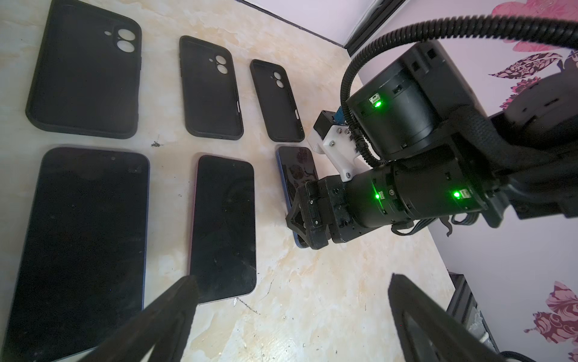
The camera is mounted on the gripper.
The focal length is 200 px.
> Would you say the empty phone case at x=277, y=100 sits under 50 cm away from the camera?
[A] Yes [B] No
A
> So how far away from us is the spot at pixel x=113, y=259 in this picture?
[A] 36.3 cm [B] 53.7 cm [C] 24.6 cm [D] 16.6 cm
D
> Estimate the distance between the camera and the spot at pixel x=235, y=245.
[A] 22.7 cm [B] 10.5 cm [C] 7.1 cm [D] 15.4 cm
A
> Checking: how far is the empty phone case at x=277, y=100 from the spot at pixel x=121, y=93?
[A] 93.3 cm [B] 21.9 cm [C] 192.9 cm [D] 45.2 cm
B
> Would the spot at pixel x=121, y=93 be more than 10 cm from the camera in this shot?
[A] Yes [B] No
A
